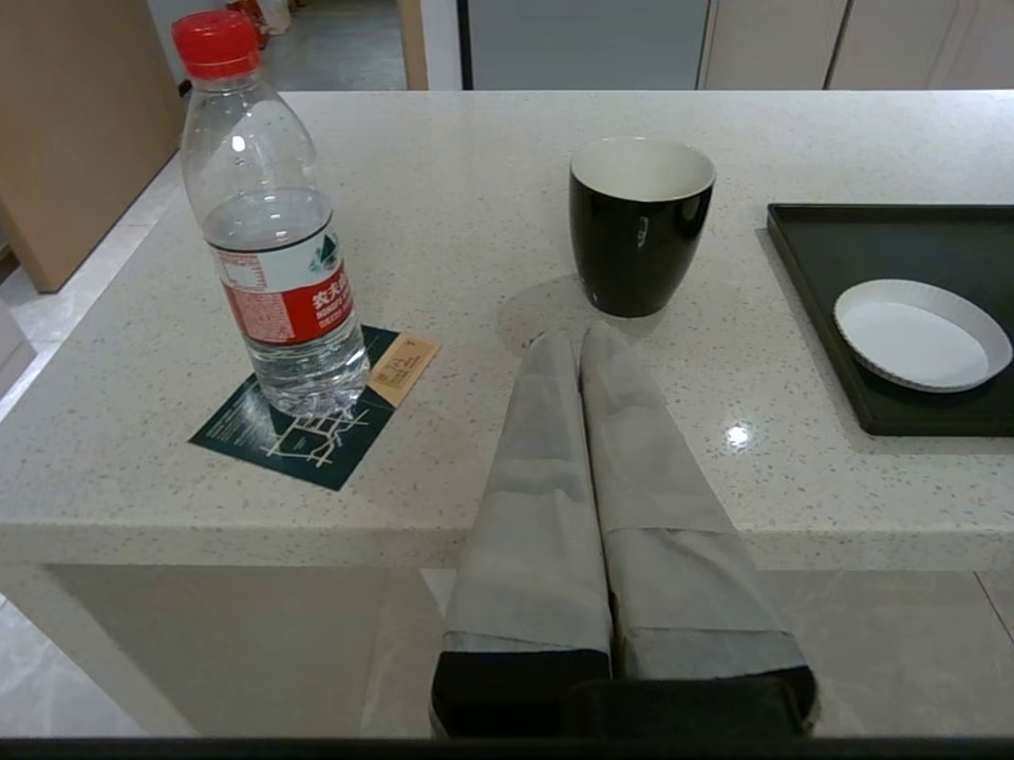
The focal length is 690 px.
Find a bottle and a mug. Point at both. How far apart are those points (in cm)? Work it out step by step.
Bottle: pixel (246, 149), depth ≈ 29.8 cm
Mug: pixel (641, 177), depth ≈ 47.0 cm
Gap in the image plane ≈ 20.7 cm
Depth gap = 47.0 - 29.8 = 17.2 cm
Distance = √(gap in the image plane² + depth gap²) = √(20.7² + 17.2²) = 26.9 cm
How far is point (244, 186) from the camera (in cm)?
30.2
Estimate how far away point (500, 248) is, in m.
0.535
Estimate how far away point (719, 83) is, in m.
1.854
